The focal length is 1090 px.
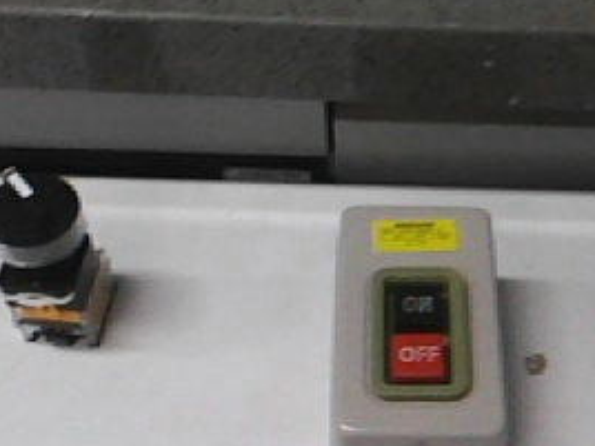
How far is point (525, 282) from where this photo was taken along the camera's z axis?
0.441m

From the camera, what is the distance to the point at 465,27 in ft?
1.315

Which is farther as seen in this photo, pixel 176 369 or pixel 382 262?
pixel 176 369

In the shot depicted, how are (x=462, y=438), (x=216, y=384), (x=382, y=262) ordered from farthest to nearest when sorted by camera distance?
(x=216, y=384) → (x=382, y=262) → (x=462, y=438)

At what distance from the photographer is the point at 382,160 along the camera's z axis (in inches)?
18.91

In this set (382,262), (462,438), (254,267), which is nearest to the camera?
(462,438)

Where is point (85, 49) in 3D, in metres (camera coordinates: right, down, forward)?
(-0.080, -0.065, 0.425)

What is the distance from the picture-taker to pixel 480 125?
457mm

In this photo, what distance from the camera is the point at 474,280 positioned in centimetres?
38.0

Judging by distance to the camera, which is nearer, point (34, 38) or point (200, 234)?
point (34, 38)

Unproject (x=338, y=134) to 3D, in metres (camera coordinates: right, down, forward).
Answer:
(0.018, -0.038, 0.471)

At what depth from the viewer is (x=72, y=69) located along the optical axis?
43.4 centimetres

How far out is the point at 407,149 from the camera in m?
0.473

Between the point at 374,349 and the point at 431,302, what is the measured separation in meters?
0.028

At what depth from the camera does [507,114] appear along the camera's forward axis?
17.75 inches

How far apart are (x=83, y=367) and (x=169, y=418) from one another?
4.2 cm

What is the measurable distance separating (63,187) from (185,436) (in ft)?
0.329

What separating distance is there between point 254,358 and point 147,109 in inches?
4.73

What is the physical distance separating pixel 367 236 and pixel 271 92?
76mm

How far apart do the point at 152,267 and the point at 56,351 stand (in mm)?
53

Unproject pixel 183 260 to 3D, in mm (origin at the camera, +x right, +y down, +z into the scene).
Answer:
(-47, 16, 458)

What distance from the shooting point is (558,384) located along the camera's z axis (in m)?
0.408

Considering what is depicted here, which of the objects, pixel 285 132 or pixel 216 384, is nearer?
pixel 216 384
